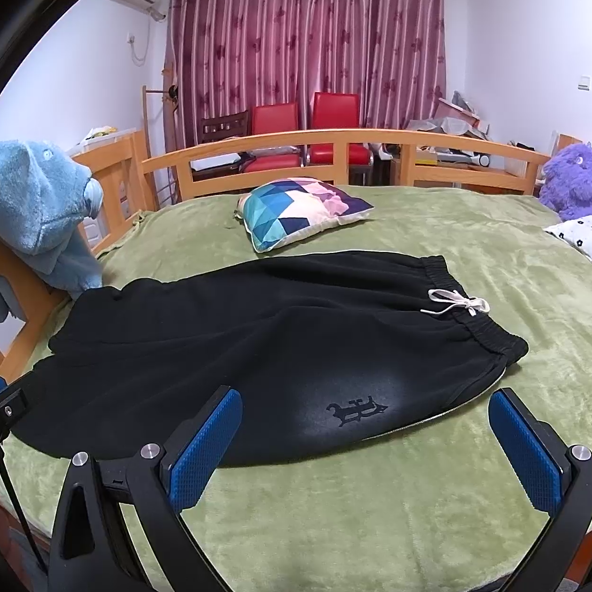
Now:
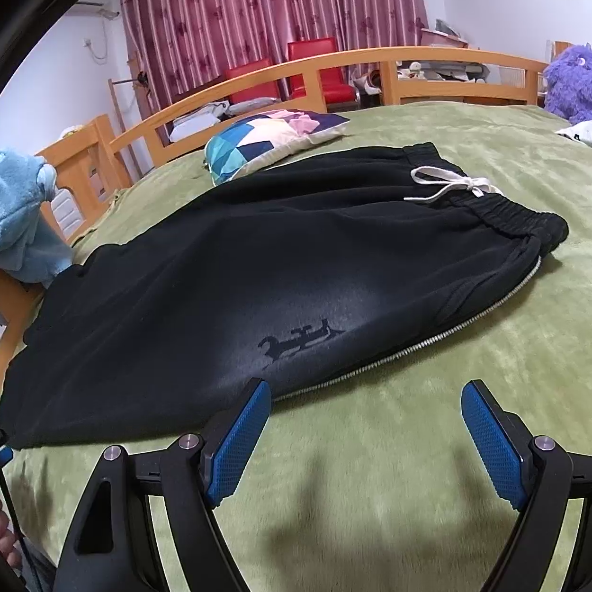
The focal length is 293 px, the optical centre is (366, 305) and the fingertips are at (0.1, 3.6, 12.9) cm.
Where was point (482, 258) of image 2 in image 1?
[471, 366]
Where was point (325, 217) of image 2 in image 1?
[367, 319]
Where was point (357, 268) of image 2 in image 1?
[390, 363]
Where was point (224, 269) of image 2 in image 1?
[293, 348]
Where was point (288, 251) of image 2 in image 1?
[342, 343]
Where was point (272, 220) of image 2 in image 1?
[329, 316]
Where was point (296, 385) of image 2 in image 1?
[360, 437]
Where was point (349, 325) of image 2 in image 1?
[388, 403]
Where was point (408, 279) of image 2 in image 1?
[422, 375]
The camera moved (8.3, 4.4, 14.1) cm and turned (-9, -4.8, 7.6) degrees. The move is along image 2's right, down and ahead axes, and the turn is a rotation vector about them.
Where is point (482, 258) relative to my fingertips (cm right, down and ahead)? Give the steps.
Match in image 1: (471, 366)
Lens distortion: too large to triangulate
Depth by eye ≈ 23.9 cm
Right of the camera ≈ 10.2 cm
Down from the camera ≈ -4.1 cm
From the fingertips = (right, down, depth) - fingertips = (10.2, -4.1, 23.9) - (0.1, 3.6, 12.9) = (10.1, -7.7, 11.0) cm
Between the fingers? no
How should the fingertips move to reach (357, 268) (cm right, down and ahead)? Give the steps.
Match in image 1: (390, 363)
Lens distortion: small
Without the rotation = (390, 363) rotated by (9, 4.8, -7.6) degrees = (419, 311)
Disparity in x = 419 - 357 = 62 px
Pixels from centre = 419 - 366 = 53 px
Depth = (focal length · move right - pixels from centre · move ahead) / disparity = (293 · 8.3 - 53 · 14.1) / 62 = (2431.9 - 747.3) / 62 = 1684.6 / 62 = 27.2 cm
Right of the camera = (x - centre x) · depth / focal length = (357 - 366) · 27.2 / 293 = -0.8 cm
Down from the camera = (y - centre y) · depth / focal length = (268 - 305) · 27.2 / 293 = -3.4 cm
From the fingertips = (right, down, depth) - fingertips = (-0.8, -3.4, 27.2) - (0.1, 3.6, 12.9) = (-0.9, -7.0, 14.3) cm
Between the fingers? no
